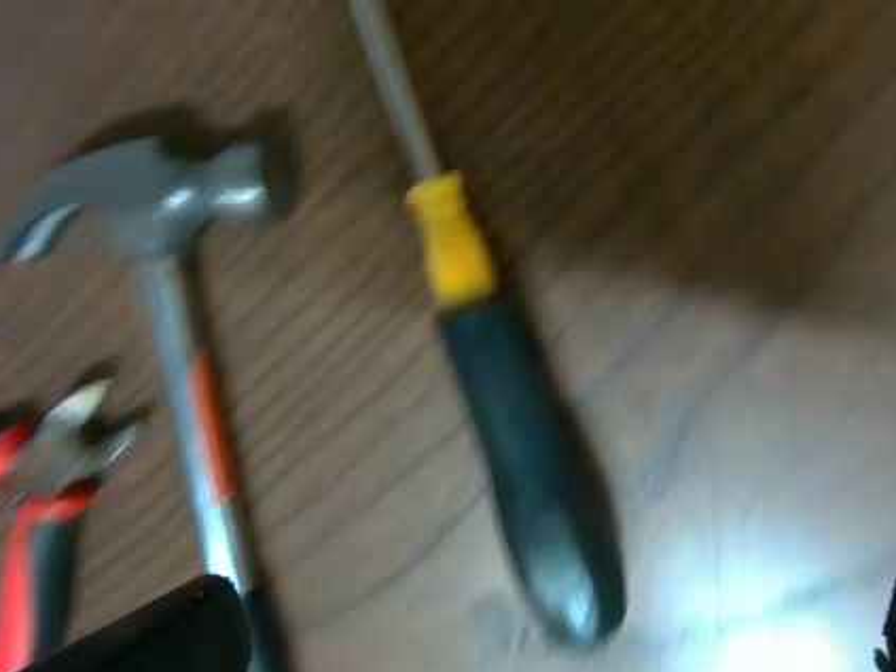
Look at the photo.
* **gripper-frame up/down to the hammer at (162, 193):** up: 49 mm
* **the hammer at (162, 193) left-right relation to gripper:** left
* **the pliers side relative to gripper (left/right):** left
